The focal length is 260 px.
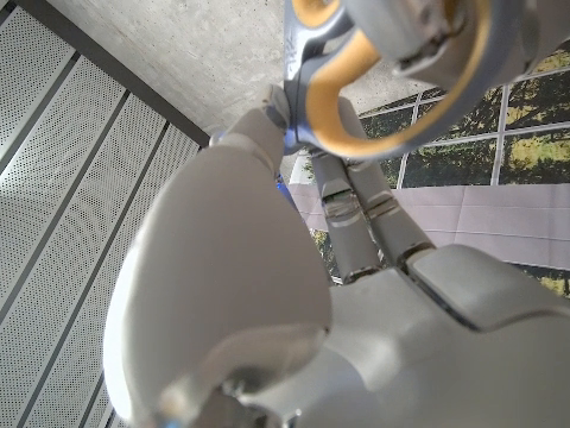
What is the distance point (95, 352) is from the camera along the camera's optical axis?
1.08 metres

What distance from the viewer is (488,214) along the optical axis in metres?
0.55

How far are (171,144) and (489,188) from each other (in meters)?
1.29

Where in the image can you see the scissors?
(386, 71)

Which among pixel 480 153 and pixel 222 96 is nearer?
pixel 480 153

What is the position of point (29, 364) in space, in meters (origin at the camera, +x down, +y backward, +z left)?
(0.494, -0.930, 0.915)

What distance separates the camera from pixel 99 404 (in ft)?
3.56

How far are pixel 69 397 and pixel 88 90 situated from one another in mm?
1126

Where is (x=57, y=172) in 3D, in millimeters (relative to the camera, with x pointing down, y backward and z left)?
(-144, -1009, 868)

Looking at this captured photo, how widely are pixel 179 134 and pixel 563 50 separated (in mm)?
1389

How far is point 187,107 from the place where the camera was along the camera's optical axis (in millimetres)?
1319

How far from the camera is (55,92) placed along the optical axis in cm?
101.8

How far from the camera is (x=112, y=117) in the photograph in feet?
3.77

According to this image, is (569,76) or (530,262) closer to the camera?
(530,262)

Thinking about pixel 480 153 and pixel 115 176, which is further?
pixel 115 176

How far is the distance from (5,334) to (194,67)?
1.11m

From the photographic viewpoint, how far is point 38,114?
0.98m

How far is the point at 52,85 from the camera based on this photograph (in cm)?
101.7
